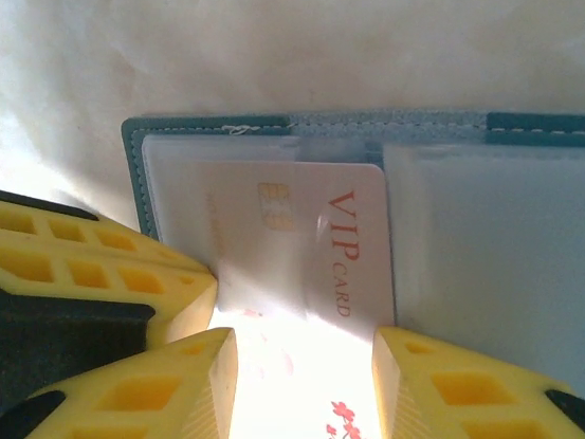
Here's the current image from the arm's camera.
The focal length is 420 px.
1. Of right or left, which half of the picture contains the part of the card holder @ [515, 206]?
a. left
b. right
b.
2. Tapping the card holder @ [515, 206] on its left edge sends it which way, away from the centre or toward the centre of the image?
a. toward the centre
b. away from the centre
b.
